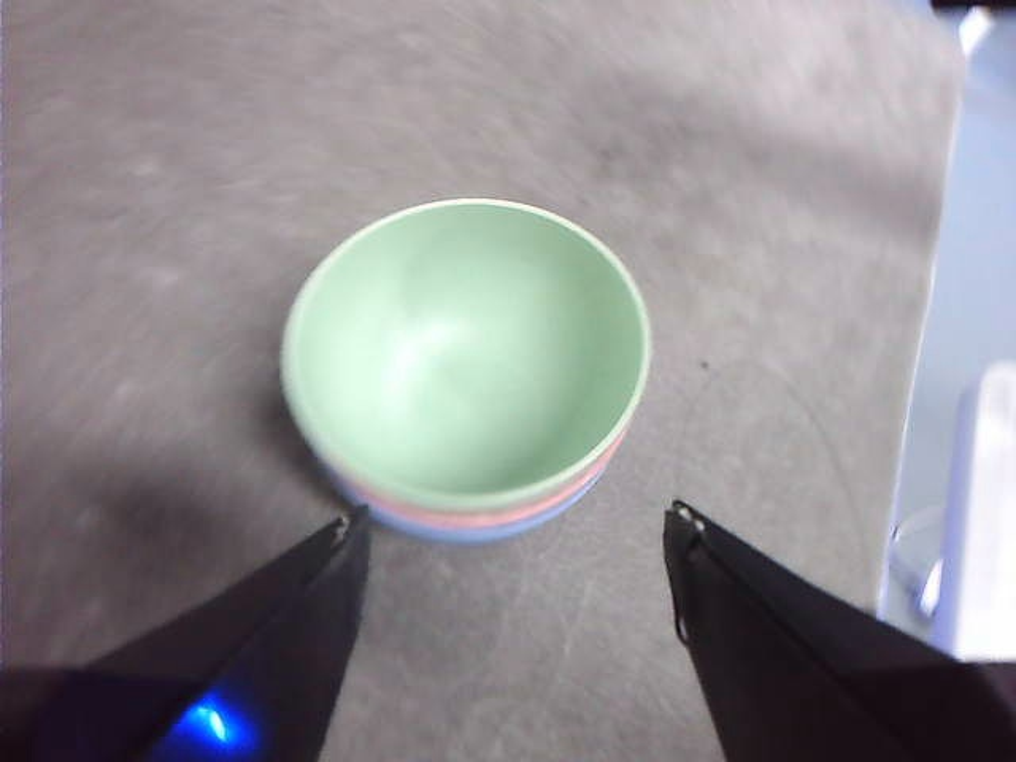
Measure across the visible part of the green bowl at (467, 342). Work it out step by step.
Actual size: about 15.5 cm
Opposite edges: (281, 355), (648, 355)
Apparent size = 648 - 281 = 367 px
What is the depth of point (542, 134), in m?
0.543
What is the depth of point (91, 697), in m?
0.059
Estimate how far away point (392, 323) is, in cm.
37.7
